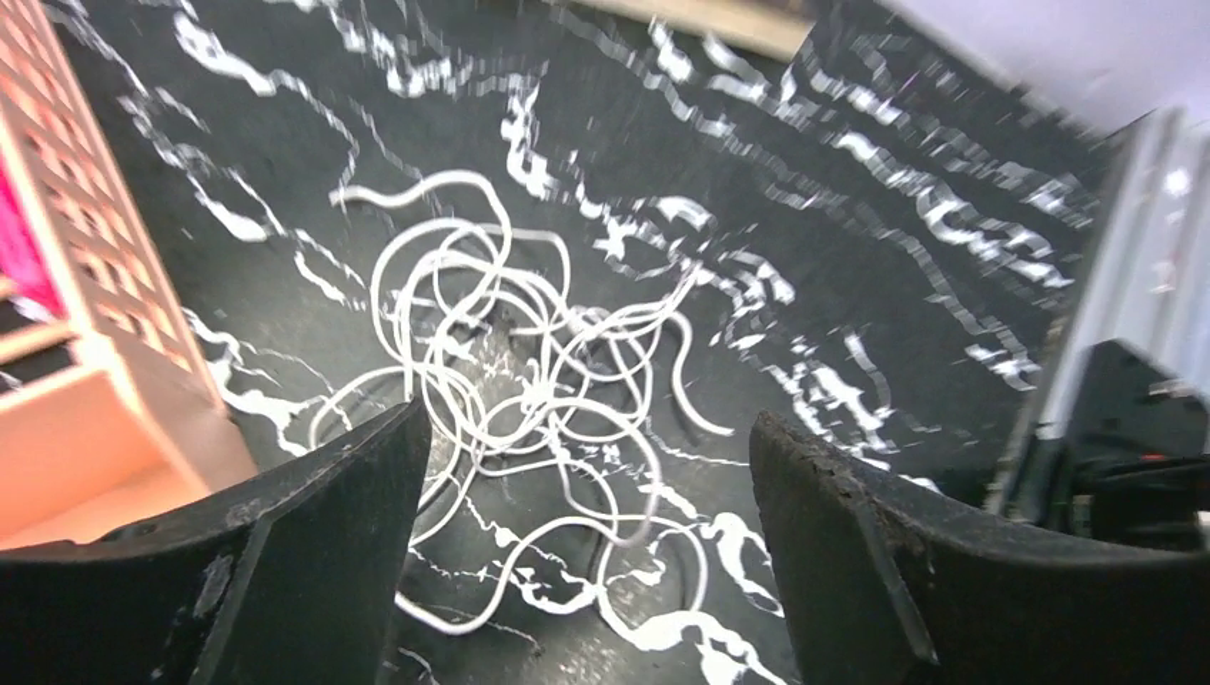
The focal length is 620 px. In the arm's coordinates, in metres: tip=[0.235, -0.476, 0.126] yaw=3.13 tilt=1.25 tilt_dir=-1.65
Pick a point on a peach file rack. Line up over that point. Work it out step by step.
Peach file rack: pixel (119, 434)
Where the gripper would land: (531, 485)
Gap right in the picture ≈ -0.127 m
Gap up in the picture ≈ 0.004 m
Picture right, in the arm's axes = (cos(yaw), sin(yaw)) = (cos(3.13), sin(3.13)) = (-1.000, 0.012)
Picture up, in the arm's axes = (-sin(yaw), cos(yaw)) = (-0.012, -1.000)
Move = gap right · picture right + gap up · picture up = -0.127 · (-1.000, 0.012) + 0.004 · (-0.012, -1.000) = (0.127, -0.006) m
Goal = tip + move = (0.235, -0.476) + (0.127, -0.006) = (0.362, -0.482) m
Distance to move = √(0.127² + (-0.006)²) = 0.127 m
Lined up to begin with (within 0.02 m)? 0.127 ≥ 0.02, so no
